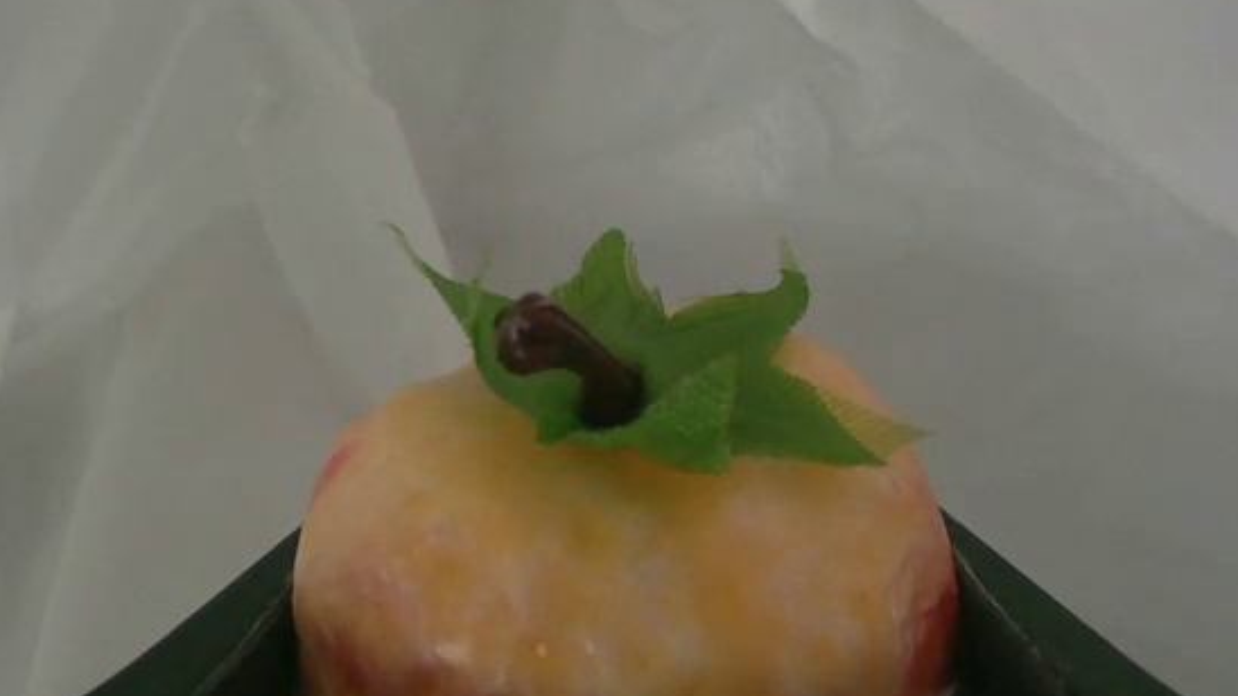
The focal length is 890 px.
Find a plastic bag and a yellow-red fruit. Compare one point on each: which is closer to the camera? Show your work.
Plastic bag: pixel (977, 145), depth ≈ 18.9 cm
Yellow-red fruit: pixel (509, 597), depth ≈ 6.3 cm
Compare the depths: 6.3 < 18.9
Closer to the camera: yellow-red fruit
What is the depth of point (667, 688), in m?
0.06
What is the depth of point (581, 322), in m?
0.08
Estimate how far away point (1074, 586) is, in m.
0.14
